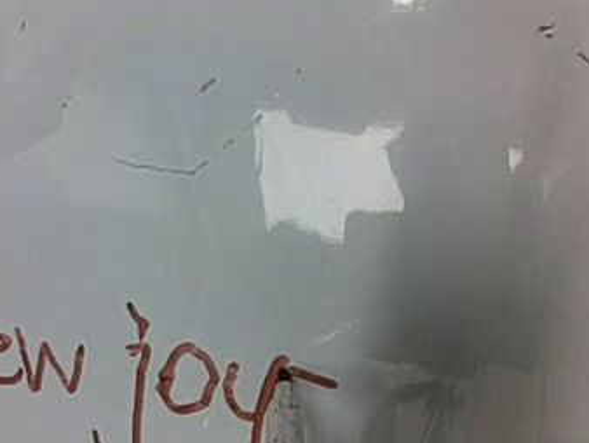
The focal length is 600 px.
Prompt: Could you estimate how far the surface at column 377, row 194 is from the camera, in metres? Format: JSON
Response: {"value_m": 0.132}

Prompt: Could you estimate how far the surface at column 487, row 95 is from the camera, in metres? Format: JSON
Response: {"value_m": 0.122}

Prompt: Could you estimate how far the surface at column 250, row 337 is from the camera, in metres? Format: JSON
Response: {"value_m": 0.147}

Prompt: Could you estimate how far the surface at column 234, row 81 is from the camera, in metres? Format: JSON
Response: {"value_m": 0.135}

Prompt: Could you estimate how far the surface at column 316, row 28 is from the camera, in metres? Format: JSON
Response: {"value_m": 0.128}

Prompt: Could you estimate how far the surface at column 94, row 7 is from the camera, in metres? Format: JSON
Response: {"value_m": 0.139}

